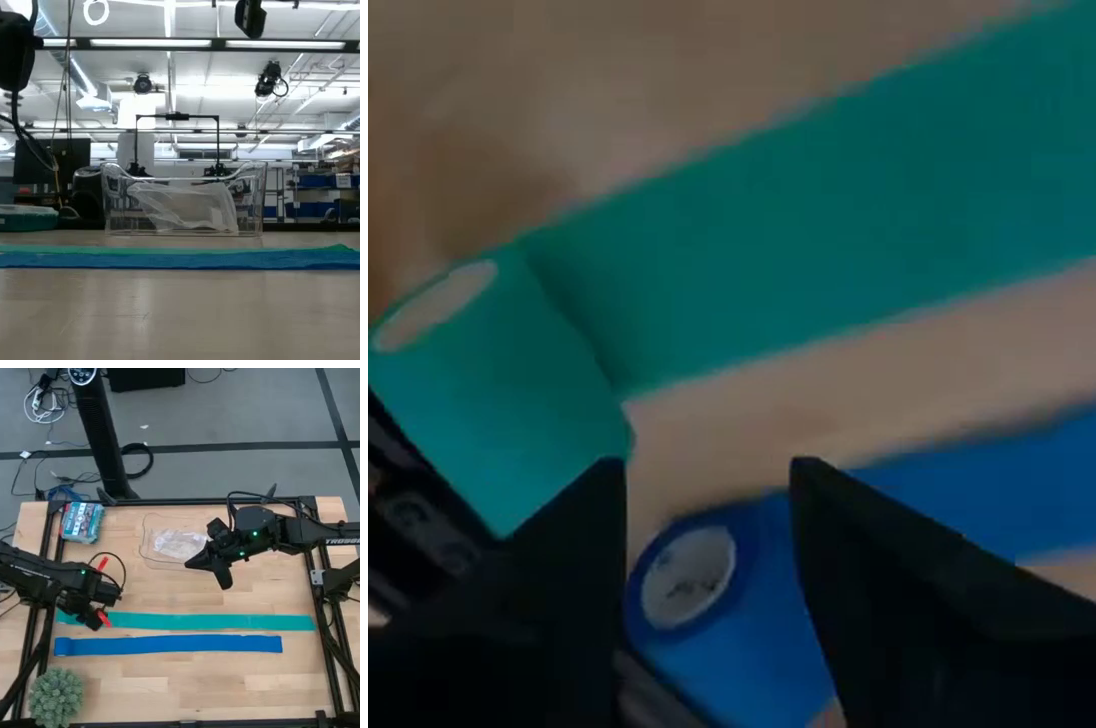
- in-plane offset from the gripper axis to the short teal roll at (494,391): Left by 0.04 m, up by 0.01 m
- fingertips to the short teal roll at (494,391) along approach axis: 0.02 m
